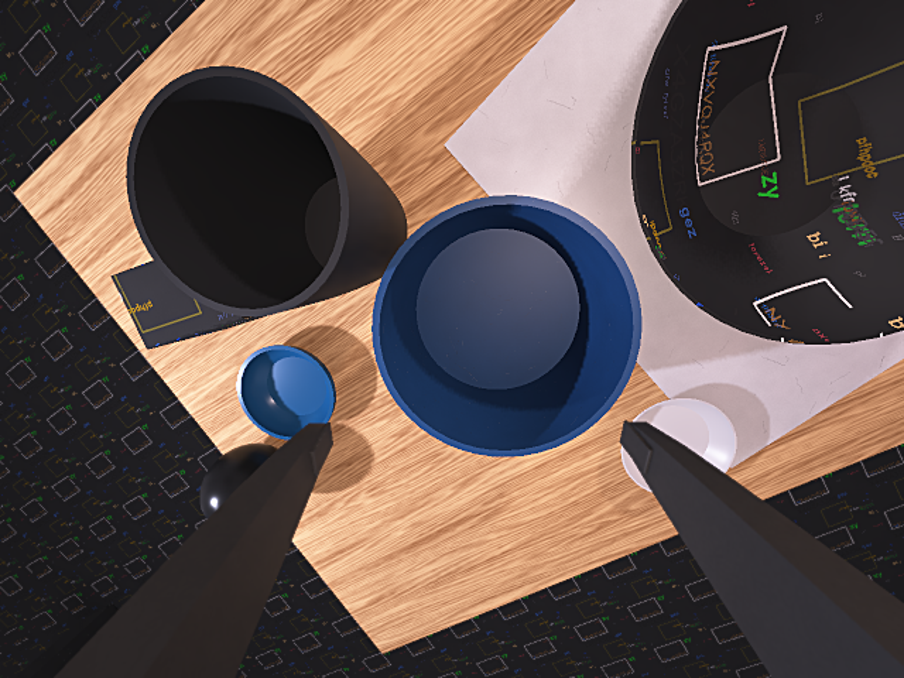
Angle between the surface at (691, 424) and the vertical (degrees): 90
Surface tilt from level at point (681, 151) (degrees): 36
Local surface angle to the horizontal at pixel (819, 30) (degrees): 36
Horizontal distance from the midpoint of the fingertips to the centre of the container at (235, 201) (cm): 13
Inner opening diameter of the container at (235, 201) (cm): 9
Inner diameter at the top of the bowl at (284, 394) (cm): 8
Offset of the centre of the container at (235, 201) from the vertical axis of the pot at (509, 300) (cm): 13
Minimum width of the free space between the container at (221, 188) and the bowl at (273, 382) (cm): 6
